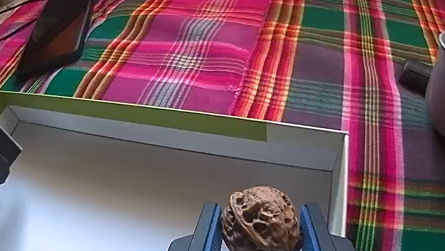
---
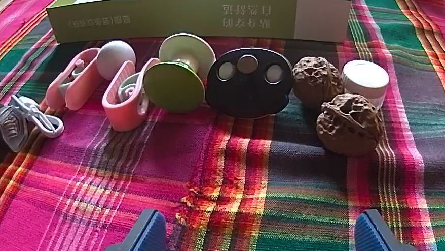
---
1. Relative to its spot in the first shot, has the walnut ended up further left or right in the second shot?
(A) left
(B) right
B
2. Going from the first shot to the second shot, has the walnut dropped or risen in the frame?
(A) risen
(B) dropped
A
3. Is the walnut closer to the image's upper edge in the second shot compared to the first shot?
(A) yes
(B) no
A
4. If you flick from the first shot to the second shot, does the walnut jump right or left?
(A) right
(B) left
A
